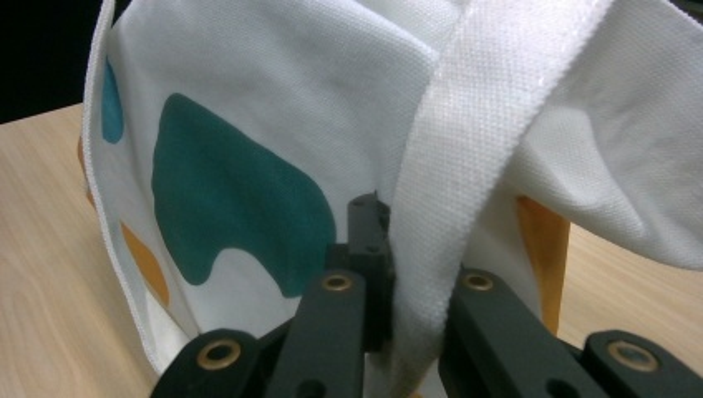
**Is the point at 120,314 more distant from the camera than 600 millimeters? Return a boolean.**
false

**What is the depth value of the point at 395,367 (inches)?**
Depth: 3.2 inches.

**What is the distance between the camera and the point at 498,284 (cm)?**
Close to 7.1 centimeters.

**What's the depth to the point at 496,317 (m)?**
The depth is 0.061 meters.

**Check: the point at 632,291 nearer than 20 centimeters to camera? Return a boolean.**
false

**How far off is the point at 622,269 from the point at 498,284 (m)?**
Around 0.389 meters.

